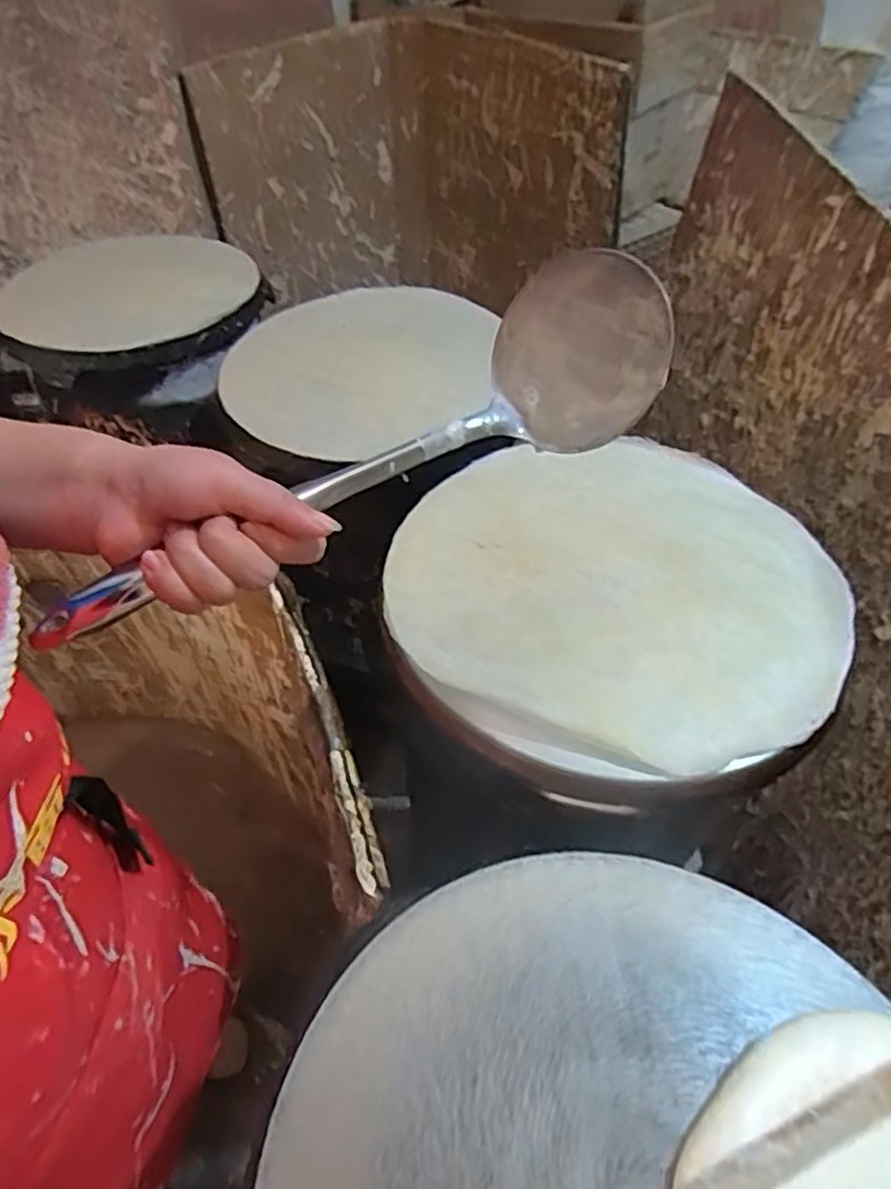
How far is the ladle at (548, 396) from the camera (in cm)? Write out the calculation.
Edges: (40, 648), (614, 249)
Real span: about 34.2 cm
Span in the image = sqrt((614 - 40)^2 + (648 - 249)^2) = 699 px
Focal length: about 720 px
Depth = focal length * real span / span in the image = 720 * 34.2 / 699 = 35.2 cm
